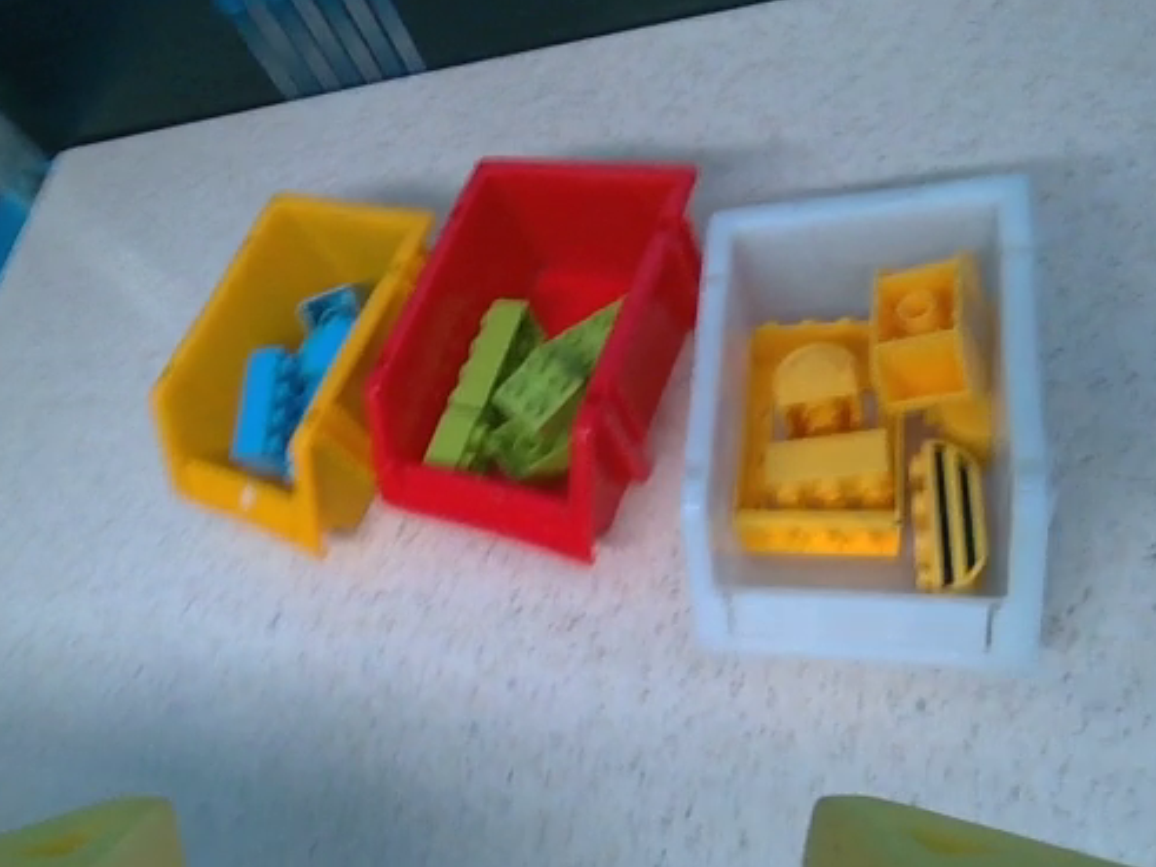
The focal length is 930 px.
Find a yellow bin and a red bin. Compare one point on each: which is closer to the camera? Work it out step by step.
Yellow bin: at (227, 408), depth: about 53.2 cm
Red bin: at (497, 503), depth: about 42.6 cm
Comparison: 42.6 < 53.2
Closer to the camera: red bin
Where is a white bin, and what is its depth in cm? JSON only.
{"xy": [851, 618], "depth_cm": 34.1}
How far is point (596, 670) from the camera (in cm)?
41.6
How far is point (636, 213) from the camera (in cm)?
44.4
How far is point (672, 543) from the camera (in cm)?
42.7
